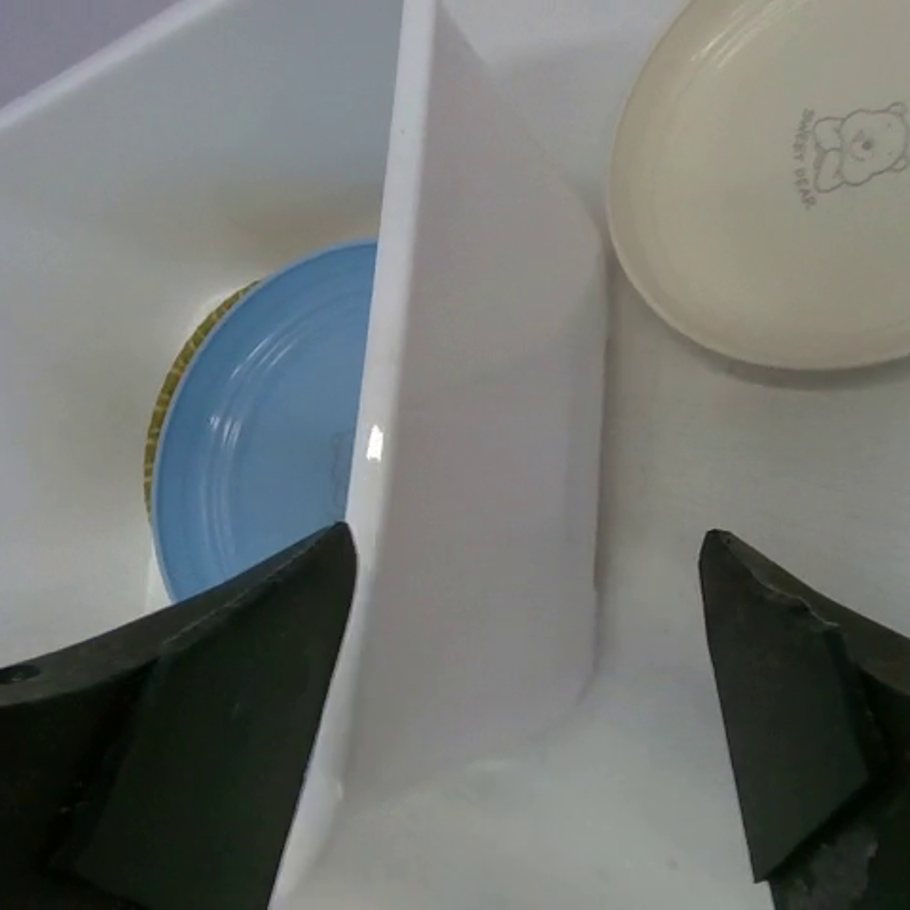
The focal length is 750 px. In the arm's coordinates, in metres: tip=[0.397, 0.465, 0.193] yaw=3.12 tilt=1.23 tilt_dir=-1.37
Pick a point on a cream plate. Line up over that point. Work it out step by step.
Cream plate: pixel (850, 179)
Spot straight below the gripper: (762, 612)
Gap right in the picture ≈ 0.049 m
Gap up in the picture ≈ 0.165 m
Picture right, in the arm's axes = (cos(yaw), sin(yaw)) = (cos(3.12), sin(3.12)) = (-1.000, 0.022)
Picture up, in the arm's axes = (-sin(yaw), cos(yaw)) = (-0.022, -1.000)
Move = gap right × picture right + gap up × picture up = 0.049 × (-1.000, 0.022) + 0.165 × (-0.022, -1.000) = (-0.053, -0.164) m
Goal = tip + move = (0.397, 0.465) + (-0.053, -0.164) = (0.344, 0.301) m
Distance to move = √((-0.053)² + (-0.164)²) = 0.172 m
Lined up to begin with (within 0.02 m)? 0.172 ≥ 0.02, so no
